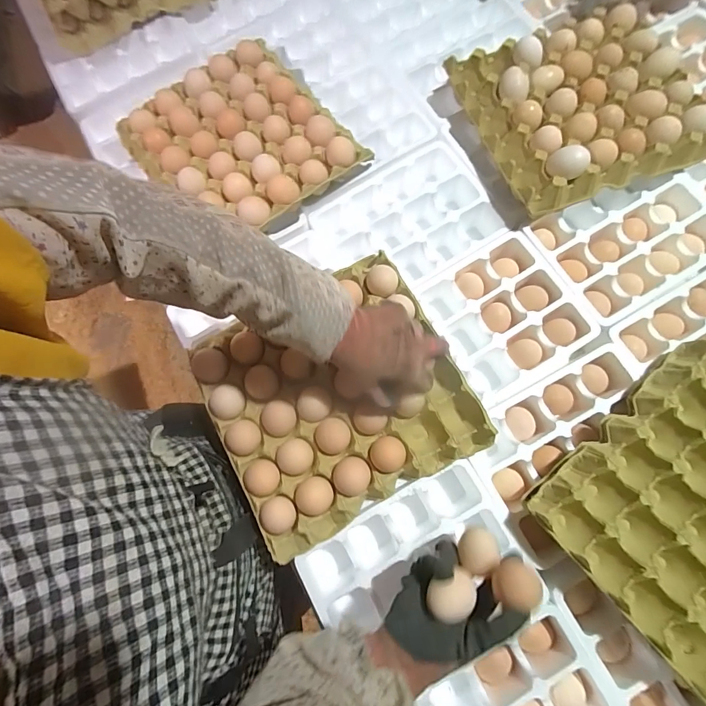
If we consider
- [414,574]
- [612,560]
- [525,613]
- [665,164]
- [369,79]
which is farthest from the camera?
[369,79]

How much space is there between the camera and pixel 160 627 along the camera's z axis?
213 millimetres

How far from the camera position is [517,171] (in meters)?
0.548

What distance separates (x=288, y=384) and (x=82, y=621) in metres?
0.314

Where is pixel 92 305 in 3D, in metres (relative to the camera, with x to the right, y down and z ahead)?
(-1.028, -0.185, 1.528)

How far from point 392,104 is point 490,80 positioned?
5.76 inches

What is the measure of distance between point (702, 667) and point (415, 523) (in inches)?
12.19

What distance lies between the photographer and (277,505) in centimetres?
44.3

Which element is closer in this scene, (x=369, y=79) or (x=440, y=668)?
(x=440, y=668)

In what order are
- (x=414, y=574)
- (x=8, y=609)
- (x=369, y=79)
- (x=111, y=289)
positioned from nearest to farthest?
(x=8, y=609), (x=414, y=574), (x=369, y=79), (x=111, y=289)

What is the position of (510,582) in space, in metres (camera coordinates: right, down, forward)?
(0.138, 0.202, 0.341)

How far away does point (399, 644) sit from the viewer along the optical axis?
35.4cm

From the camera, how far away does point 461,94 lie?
573 millimetres

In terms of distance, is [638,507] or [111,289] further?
[111,289]

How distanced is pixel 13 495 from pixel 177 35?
0.811m

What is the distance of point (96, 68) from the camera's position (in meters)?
0.674

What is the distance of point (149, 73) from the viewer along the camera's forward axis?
66.2cm

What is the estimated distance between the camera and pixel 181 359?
1.466 meters

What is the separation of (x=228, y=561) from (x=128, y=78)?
773 millimetres

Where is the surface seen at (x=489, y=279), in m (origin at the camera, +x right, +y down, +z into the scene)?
(0.195, -0.104, 0.558)

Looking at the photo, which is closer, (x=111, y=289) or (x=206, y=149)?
(x=206, y=149)

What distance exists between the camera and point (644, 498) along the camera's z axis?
40.8 cm

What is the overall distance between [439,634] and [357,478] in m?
0.165
